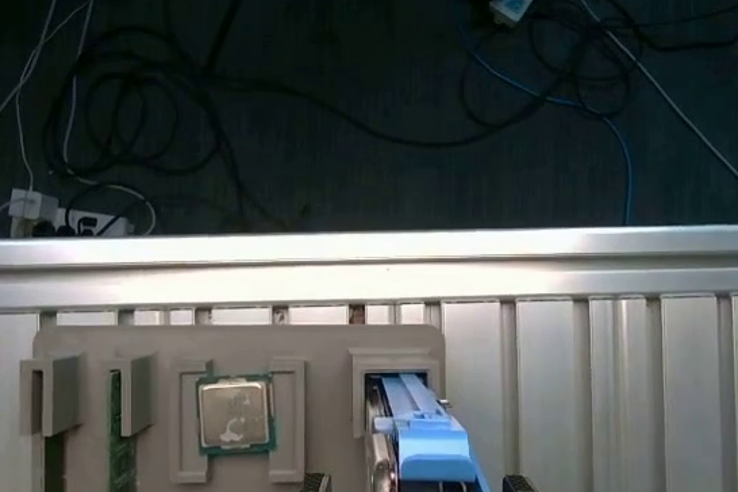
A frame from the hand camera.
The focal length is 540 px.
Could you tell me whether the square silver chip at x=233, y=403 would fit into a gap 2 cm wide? no
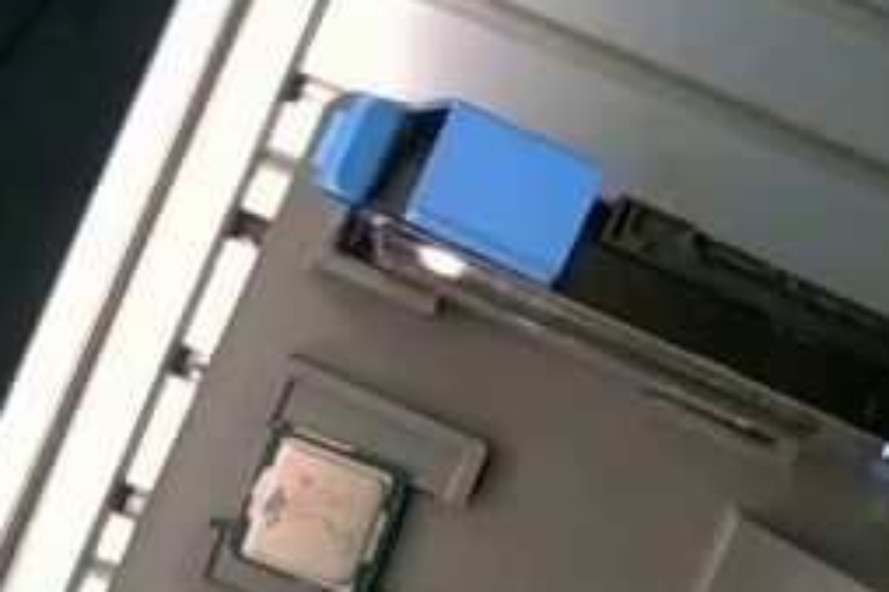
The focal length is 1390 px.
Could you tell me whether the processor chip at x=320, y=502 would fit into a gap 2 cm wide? no
